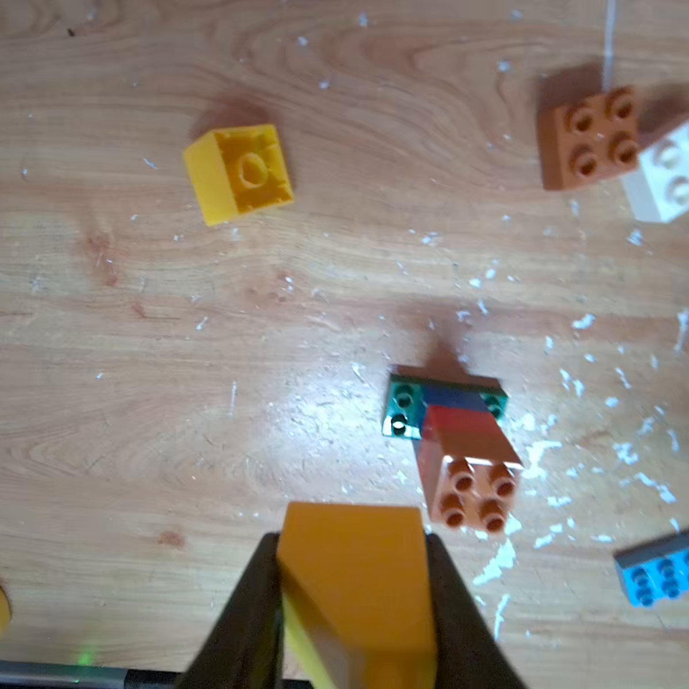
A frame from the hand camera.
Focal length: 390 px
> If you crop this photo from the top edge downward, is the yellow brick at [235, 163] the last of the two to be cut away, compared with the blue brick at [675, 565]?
No.
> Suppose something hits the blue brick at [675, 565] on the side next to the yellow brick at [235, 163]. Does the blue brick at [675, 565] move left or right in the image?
Right.
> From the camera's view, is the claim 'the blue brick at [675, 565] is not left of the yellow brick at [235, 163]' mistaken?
No.
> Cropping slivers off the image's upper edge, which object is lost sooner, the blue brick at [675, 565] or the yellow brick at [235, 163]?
The yellow brick.
